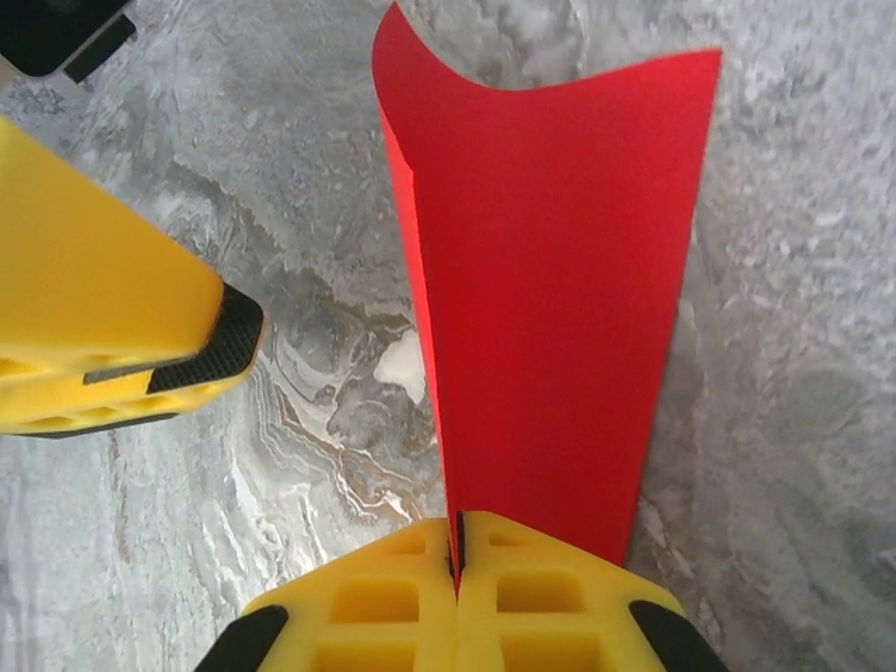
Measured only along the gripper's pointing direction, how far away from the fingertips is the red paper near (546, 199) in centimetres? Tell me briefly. Looks like 6.0 centimetres.
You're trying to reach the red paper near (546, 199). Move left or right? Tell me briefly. My answer: right.
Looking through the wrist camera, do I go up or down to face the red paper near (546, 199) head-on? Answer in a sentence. Nudge it up.
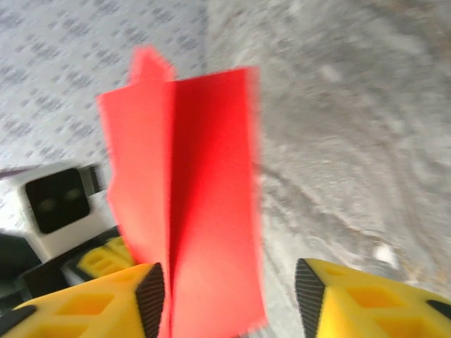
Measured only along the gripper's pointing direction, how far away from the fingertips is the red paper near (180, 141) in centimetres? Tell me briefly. Looks like 3.2 centimetres.
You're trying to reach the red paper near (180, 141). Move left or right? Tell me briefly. My answer: left.
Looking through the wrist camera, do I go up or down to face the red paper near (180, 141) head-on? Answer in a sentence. Nudge it up.
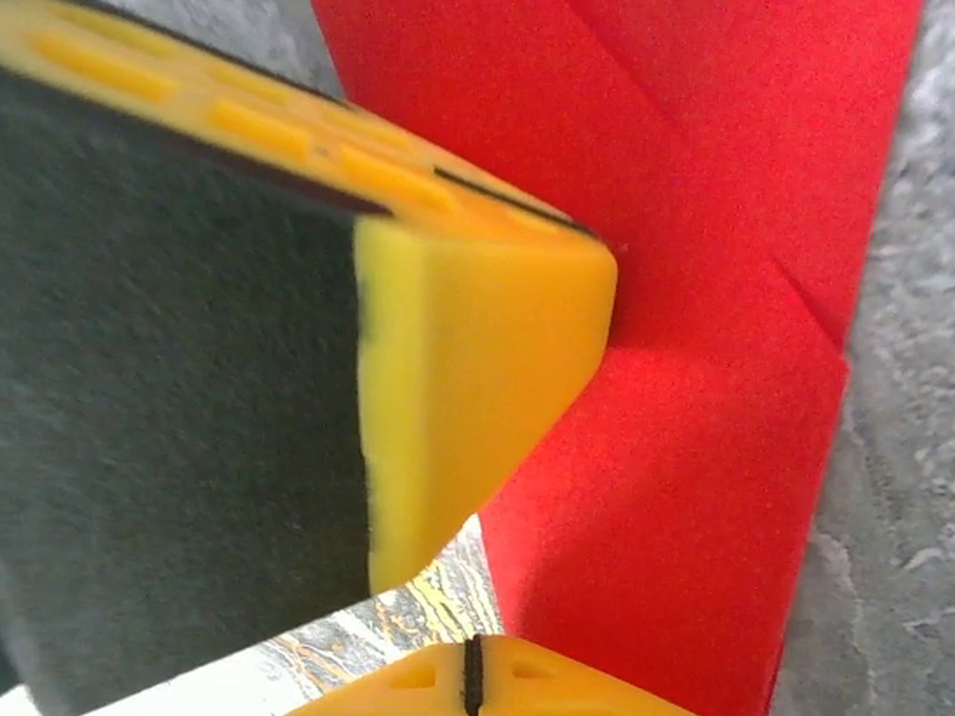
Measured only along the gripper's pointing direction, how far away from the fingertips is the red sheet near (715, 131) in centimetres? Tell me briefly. Looks like 0.8 centimetres.
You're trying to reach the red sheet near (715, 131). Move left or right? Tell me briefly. My answer: right.
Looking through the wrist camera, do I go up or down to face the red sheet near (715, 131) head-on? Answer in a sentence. Nudge it up.
